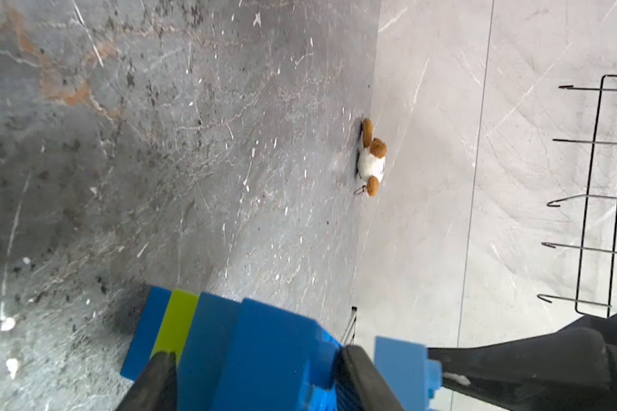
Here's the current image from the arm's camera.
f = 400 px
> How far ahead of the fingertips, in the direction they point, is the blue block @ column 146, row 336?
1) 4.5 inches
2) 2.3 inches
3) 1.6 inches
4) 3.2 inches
3) 1.6 inches
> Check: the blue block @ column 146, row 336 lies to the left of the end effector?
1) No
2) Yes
2) Yes
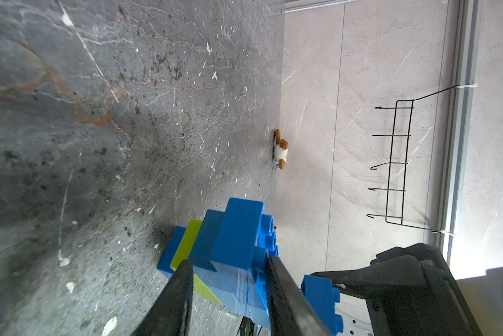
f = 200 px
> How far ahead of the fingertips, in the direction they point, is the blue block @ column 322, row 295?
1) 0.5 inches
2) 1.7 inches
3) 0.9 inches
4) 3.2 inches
3) 0.9 inches
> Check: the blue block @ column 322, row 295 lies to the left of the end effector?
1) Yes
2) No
2) No
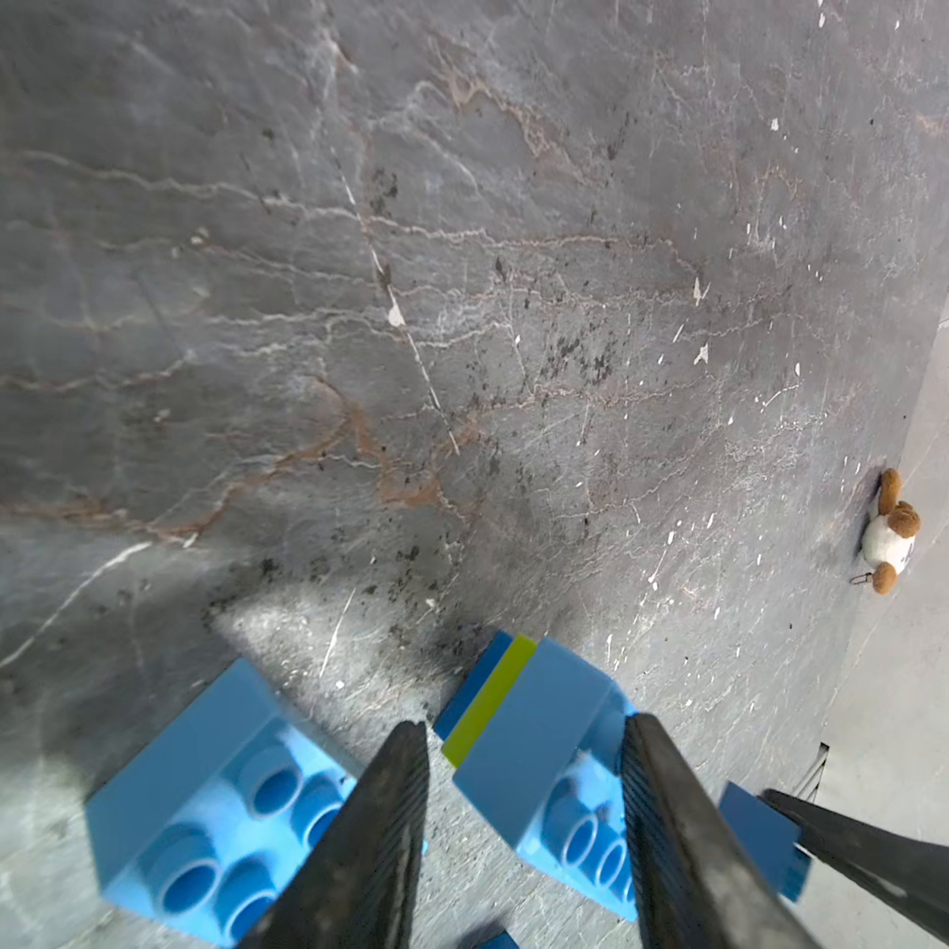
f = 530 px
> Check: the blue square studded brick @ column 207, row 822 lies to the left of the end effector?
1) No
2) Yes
2) Yes
